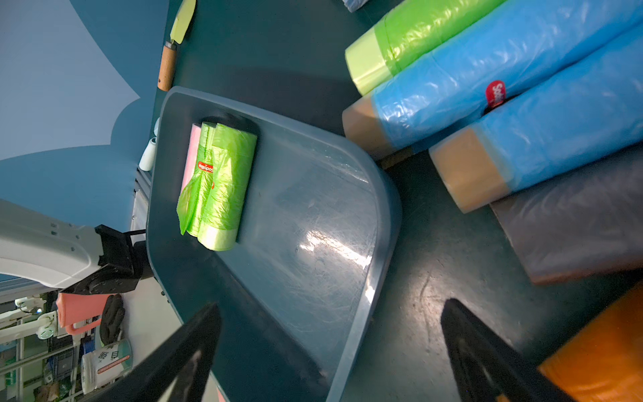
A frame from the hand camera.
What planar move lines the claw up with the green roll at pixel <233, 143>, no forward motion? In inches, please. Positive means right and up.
-4.3, 0.7
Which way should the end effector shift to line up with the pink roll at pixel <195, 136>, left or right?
left
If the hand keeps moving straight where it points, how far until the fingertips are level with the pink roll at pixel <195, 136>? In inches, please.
10.2
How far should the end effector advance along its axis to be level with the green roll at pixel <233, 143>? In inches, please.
7.9
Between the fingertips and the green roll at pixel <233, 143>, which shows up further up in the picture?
the green roll at pixel <233, 143>
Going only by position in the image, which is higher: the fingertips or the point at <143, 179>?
the point at <143, 179>
